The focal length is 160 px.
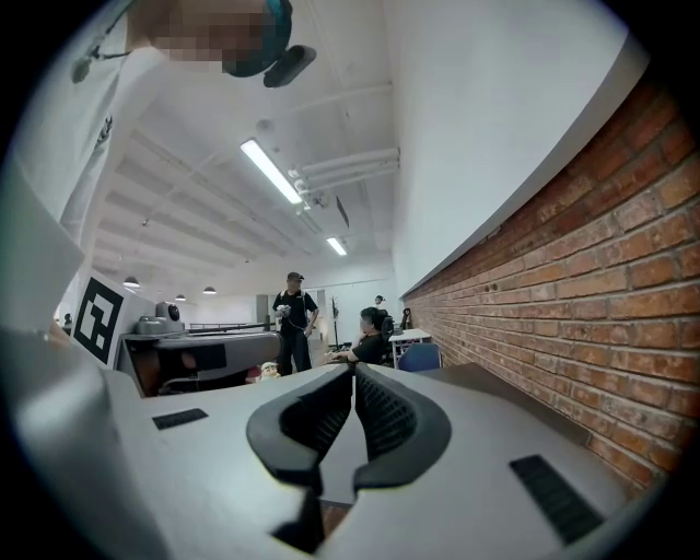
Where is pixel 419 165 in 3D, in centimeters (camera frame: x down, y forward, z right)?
(-91.2, 109.3, 51.4)

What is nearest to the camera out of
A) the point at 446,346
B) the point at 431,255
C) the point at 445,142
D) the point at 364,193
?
the point at 445,142

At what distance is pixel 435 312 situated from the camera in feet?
5.799

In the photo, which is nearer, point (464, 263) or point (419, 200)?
point (464, 263)

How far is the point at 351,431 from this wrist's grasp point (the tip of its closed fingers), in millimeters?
581

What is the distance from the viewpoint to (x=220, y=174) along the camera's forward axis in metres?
2.070

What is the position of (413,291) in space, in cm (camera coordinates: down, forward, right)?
(18.0, 310.8, 116.9)

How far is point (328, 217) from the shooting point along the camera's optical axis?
288.6 cm

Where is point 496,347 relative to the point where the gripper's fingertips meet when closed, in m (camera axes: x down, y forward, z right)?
(0.277, 0.550, 0.728)

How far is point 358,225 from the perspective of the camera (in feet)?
13.398

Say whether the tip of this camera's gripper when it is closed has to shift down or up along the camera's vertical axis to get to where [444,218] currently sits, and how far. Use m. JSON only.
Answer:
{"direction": "up", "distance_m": 0.433}

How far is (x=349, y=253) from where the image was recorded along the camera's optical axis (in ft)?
18.236

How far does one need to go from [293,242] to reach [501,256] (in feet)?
17.231

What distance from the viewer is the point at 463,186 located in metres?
0.596

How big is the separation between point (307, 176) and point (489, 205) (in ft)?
6.776

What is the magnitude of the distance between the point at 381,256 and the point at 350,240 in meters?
1.164

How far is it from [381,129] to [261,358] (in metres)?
2.468

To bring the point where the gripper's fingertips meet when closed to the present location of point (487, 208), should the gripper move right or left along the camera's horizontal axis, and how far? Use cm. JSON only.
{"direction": "right", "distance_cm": 48.7}

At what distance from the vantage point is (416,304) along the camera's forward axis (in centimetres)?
300.5

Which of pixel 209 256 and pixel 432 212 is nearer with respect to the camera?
pixel 432 212

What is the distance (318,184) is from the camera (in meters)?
2.014

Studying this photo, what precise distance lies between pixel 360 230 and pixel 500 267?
3.978 m

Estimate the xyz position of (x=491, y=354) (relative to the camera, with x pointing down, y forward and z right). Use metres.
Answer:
(0.386, 0.689, 0.732)

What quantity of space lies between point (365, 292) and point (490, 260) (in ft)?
15.372

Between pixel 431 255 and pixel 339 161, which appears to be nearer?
pixel 431 255

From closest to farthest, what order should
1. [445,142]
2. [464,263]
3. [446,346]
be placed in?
[445,142], [464,263], [446,346]

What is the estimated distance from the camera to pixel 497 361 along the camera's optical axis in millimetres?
635
